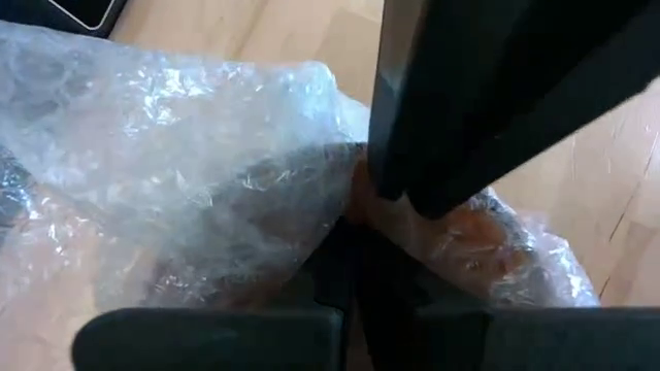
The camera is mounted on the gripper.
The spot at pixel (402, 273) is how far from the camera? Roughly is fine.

I'd say 0.07 metres.

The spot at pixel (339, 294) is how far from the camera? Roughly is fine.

I'd say 0.06 metres.

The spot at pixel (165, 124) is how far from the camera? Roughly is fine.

I'd say 0.12 metres.

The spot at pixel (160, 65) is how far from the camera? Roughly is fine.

I'd say 0.13 metres.

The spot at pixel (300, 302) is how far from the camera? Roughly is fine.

I'd say 0.06 metres.

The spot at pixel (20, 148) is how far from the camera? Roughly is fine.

I'd say 0.12 metres.

